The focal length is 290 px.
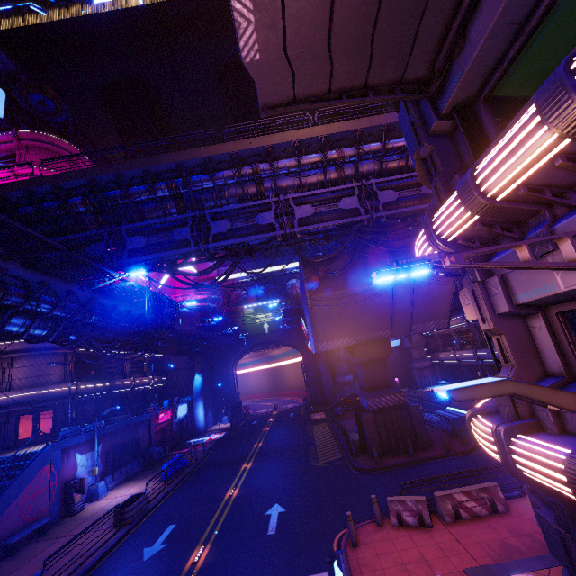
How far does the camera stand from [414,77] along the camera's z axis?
264 inches

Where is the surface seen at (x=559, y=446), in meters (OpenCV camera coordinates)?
(4.34, 2.54, 4.60)

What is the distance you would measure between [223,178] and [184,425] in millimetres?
36073

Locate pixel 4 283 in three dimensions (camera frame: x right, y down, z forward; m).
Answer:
(-11.58, -0.17, 11.75)

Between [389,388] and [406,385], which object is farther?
[406,385]

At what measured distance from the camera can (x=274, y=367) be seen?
250 ft

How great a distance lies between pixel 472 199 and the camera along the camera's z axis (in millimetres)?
5012

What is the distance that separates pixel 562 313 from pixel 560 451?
2466 mm

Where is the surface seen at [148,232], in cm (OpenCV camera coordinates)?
(-840, -335, 1741)

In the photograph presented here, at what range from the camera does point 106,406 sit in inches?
1336

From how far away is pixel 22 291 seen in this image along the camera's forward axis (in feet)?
41.2

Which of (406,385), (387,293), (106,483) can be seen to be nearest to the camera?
(387,293)

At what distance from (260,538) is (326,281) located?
45.0 feet

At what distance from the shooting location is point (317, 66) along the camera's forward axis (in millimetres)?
6145

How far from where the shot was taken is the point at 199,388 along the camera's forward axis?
4275 cm

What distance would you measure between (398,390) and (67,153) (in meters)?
43.5

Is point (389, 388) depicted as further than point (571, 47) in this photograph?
Yes

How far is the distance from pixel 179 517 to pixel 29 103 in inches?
1742

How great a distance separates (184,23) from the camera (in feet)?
181

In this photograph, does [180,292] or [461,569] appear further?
[180,292]

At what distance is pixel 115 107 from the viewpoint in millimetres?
60312

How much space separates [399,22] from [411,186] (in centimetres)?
1320

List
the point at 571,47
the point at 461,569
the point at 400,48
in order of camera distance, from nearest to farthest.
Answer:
the point at 571,47 → the point at 400,48 → the point at 461,569
